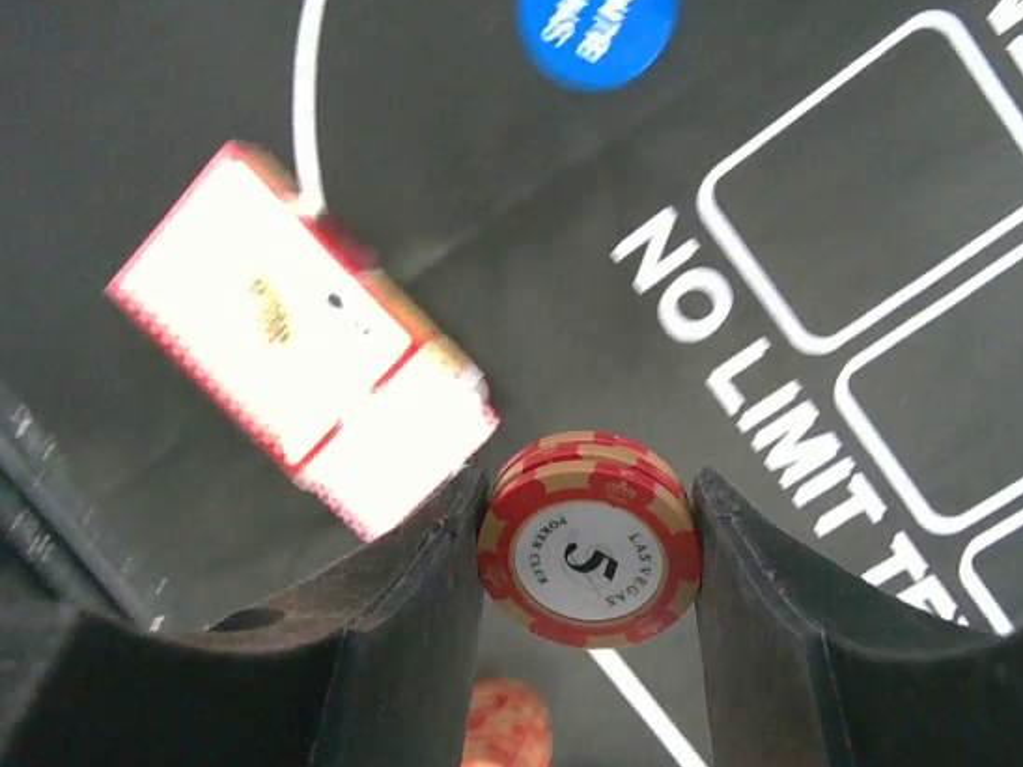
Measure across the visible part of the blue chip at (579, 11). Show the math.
Actual size: about 5.1 cm
Endpoints: (518, 11), (678, 11)
Size in pixels = 678 - 518 = 160 px
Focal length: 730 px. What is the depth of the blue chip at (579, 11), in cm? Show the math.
Distance = focal length * actual size / size in pixels = 730 * 5.1 / 160 = 23.3 cm
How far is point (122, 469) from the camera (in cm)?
28.5
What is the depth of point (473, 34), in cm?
23.7
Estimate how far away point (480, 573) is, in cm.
13.0
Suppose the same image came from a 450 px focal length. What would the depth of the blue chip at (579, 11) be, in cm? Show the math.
Distance = focal length * actual size / size in pixels = 450 * 5.1 / 160 = 14.3 cm
